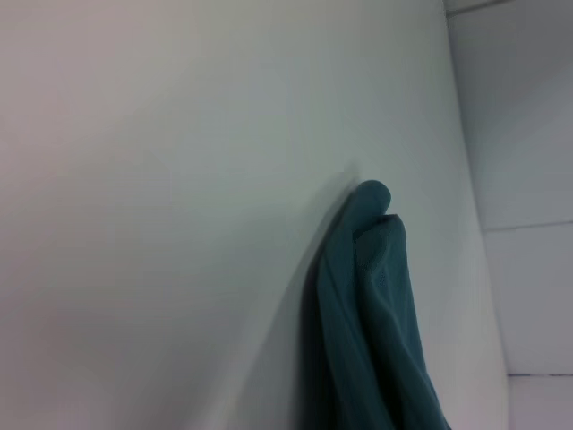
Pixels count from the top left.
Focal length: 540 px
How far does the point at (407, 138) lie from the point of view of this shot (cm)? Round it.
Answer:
About 50 cm from the camera.
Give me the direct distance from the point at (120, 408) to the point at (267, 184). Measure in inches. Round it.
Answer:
Looks like 4 in.
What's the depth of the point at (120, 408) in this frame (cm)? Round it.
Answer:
The point at (120, 408) sits about 13 cm away.
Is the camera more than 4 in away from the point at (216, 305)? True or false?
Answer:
True
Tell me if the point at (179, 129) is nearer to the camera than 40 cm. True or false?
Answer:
True
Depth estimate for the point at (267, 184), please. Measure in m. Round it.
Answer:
Close to 0.22 m.
